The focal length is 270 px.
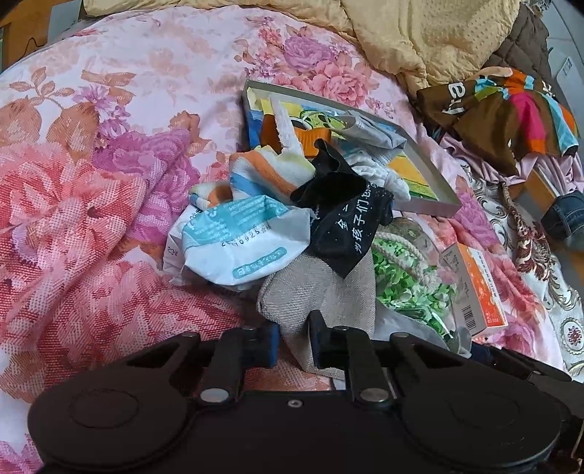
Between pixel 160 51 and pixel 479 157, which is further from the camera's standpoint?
pixel 479 157

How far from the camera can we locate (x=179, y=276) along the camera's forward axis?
16.9cm

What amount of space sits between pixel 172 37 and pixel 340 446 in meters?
0.502

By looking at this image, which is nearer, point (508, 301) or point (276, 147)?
point (276, 147)

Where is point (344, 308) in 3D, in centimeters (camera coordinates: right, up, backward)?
(3.0, -3.5, -16.4)

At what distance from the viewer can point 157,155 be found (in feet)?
0.627

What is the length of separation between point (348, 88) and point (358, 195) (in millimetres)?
488

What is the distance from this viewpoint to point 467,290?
11.53 inches

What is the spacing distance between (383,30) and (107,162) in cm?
74.9

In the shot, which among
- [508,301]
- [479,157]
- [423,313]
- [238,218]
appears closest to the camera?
[238,218]

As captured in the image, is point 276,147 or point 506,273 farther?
point 506,273

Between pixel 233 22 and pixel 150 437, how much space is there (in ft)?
2.121

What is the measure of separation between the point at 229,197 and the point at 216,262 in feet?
0.262

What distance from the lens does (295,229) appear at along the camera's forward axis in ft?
0.490

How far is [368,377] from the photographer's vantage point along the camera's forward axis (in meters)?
0.067

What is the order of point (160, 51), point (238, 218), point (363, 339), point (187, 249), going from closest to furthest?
point (363, 339), point (187, 249), point (238, 218), point (160, 51)

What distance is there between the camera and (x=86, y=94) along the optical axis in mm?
149

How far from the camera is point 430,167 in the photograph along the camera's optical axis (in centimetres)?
46.1

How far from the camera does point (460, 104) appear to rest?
554 millimetres

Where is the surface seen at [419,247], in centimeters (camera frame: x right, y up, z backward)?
(13.4, 0.5, -27.4)

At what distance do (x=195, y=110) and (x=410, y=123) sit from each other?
54.3cm

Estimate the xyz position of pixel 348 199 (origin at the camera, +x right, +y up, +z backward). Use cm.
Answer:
(3.4, 3.3, -17.1)

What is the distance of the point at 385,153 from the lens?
1.024 ft
